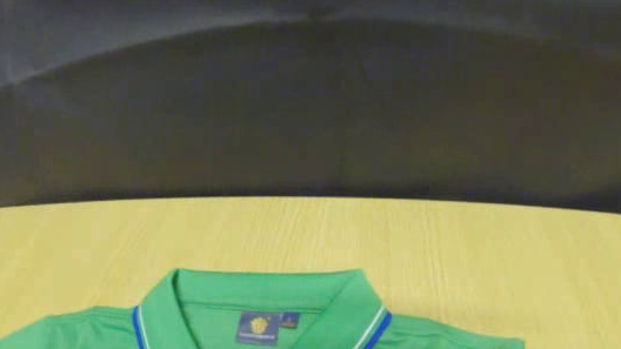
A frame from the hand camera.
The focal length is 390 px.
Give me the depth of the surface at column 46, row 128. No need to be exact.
34 cm
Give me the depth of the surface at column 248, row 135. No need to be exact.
33 cm
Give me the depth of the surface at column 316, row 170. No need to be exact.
34 cm
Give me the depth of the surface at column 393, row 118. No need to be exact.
30 cm
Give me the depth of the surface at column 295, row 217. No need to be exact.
33 cm
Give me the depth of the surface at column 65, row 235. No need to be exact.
35 cm
